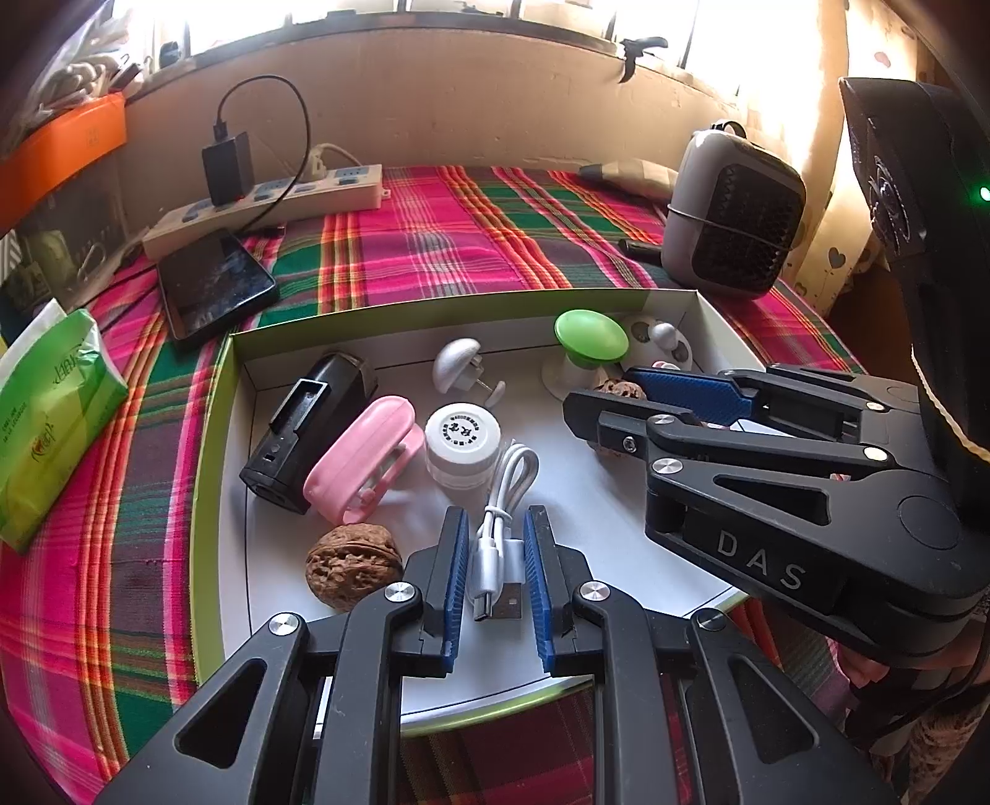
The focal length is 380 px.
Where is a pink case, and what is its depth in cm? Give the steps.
Position in the image: (387, 426)
Edges: (339, 436), (393, 482)
Span in pixels = sqrt((393 - 339)^2 + (482 - 436)^2) = 71 px
Actual span: about 2.4 cm
Distance = focal length * actual span / span in pixels = 380 * 2.4 / 71 = 12.8 cm
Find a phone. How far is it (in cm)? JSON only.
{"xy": [211, 283], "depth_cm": 19.3}
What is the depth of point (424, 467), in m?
0.14
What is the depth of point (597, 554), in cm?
12.9
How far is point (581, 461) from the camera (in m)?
0.15
